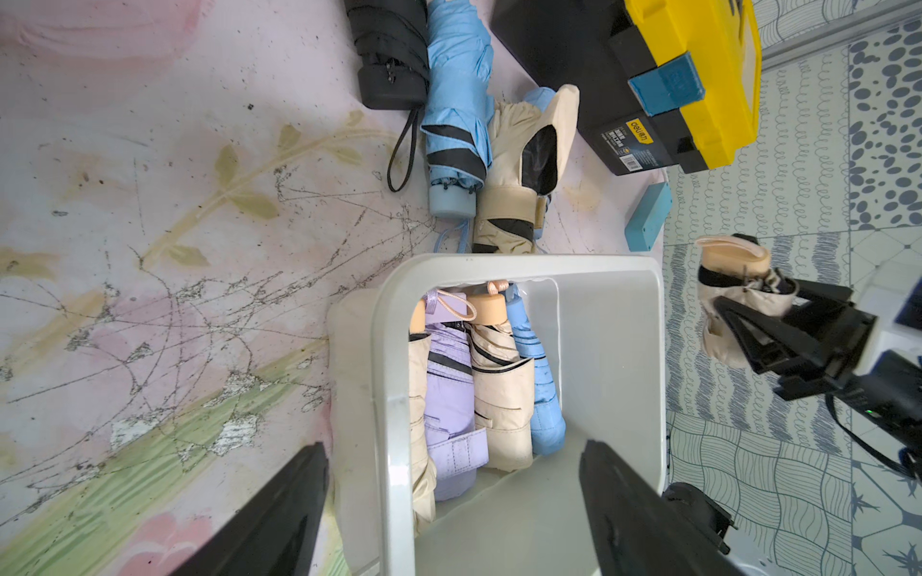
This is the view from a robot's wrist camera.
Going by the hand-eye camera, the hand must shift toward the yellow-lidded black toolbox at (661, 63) up.
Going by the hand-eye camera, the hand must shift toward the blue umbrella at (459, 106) up.
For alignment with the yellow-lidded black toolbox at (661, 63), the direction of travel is right.
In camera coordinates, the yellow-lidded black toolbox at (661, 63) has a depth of 329 millimeters.
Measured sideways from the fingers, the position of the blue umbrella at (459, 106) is 4 millimeters right.
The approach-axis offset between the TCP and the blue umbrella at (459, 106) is 245 millimeters.
